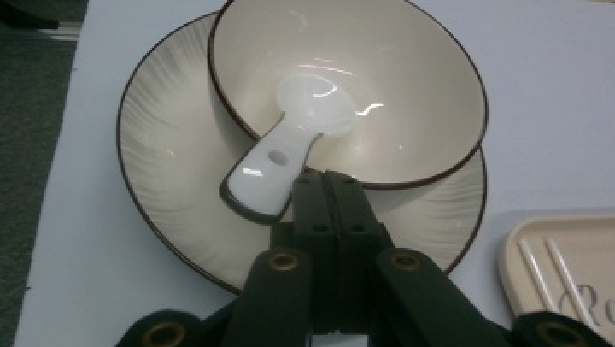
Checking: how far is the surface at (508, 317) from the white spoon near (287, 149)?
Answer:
15.1 cm
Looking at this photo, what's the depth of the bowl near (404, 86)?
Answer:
19.4 cm
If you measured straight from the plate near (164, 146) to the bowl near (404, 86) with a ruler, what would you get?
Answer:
12.5 cm
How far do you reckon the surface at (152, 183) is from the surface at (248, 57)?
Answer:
7.1 cm
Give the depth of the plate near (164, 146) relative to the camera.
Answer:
18.1 cm
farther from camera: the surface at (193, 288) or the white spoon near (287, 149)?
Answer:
the surface at (193, 288)
